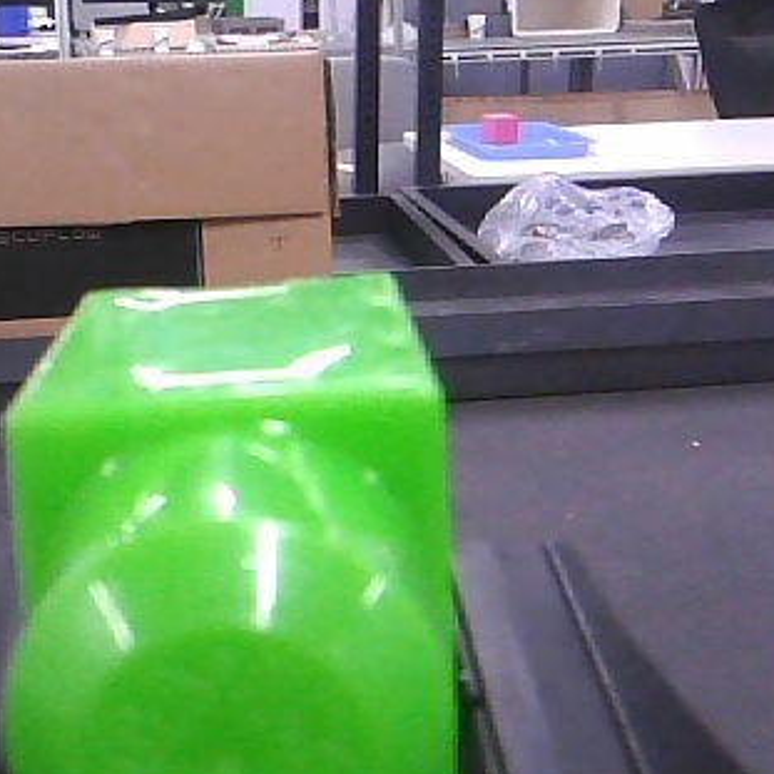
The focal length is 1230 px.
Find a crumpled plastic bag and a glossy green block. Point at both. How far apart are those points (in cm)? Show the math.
Crumpled plastic bag: at (578, 215), depth ≈ 174.0 cm
Glossy green block: at (227, 456), depth ≈ 8.9 cm
Difference in the image plane ≈ 49.3 cm
Depth difference = 174.0 − 8.9 = 165.1 cm
Distance = √(difference in the image plane² + depth difference²) = √(49.3² + 165.1²) = 172.3 cm
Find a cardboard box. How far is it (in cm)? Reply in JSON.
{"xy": [28, 195], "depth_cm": 94.2}
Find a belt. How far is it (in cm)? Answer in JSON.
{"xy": [762, 531], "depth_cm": 78.1}
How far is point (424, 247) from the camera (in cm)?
173.6
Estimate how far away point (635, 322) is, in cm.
100.1
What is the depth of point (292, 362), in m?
0.10
